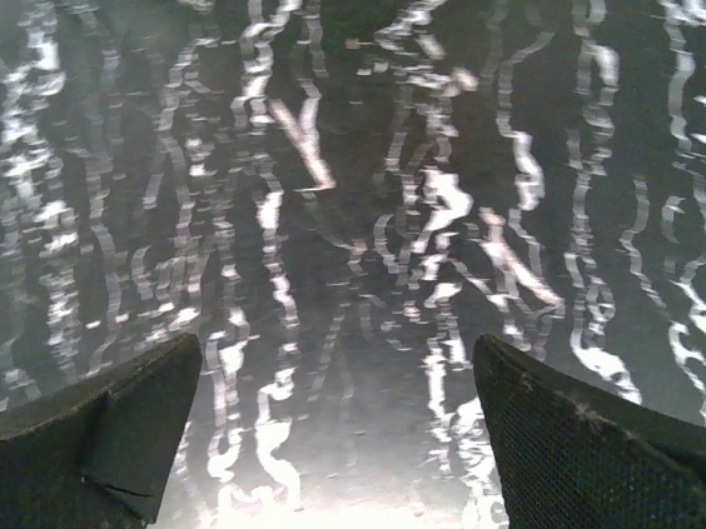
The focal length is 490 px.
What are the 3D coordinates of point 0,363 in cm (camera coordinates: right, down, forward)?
(-29.4, 8.2, 39.8)

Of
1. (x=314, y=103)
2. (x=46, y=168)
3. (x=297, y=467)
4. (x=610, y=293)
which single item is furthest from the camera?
(x=46, y=168)

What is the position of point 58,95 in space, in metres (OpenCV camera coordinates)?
(-0.249, -0.143, 0.412)

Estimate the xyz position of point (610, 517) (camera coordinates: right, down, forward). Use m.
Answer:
(0.039, 0.039, 0.074)

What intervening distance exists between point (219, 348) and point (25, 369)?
0.177 meters

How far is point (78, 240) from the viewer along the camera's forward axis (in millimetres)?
393

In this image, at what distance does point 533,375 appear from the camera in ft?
0.346

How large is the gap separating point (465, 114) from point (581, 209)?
0.322 feet

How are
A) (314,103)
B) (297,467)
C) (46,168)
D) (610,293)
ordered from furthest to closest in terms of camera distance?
(46,168)
(314,103)
(297,467)
(610,293)

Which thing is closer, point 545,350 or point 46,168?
point 545,350

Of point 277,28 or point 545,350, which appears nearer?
point 545,350

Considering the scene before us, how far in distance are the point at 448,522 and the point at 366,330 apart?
0.134 metres

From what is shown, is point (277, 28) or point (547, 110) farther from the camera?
point (277, 28)

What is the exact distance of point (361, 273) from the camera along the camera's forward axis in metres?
0.338

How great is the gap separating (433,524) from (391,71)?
30.7cm

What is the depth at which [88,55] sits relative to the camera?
40.9 cm

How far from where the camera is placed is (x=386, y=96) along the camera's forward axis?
0.347 metres

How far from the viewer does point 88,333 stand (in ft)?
1.253

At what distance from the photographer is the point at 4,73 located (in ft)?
1.402

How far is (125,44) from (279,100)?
149mm

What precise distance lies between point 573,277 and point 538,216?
0.044 meters

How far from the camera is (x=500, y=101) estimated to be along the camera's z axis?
12.98 inches

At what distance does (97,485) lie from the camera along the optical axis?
85mm
